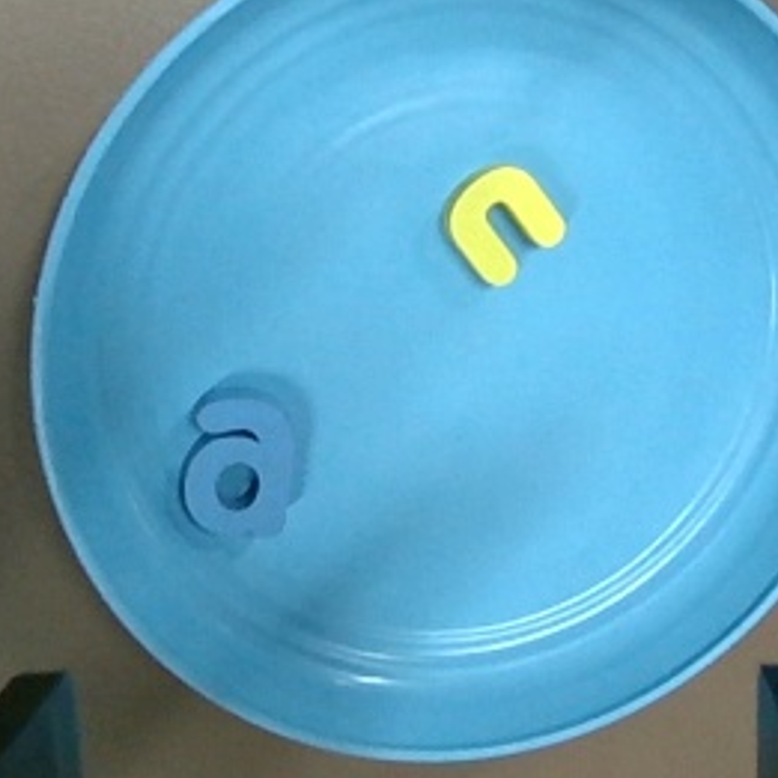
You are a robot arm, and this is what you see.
100 millimetres wide hole, the blue plate pass or not
Yes or no?
no
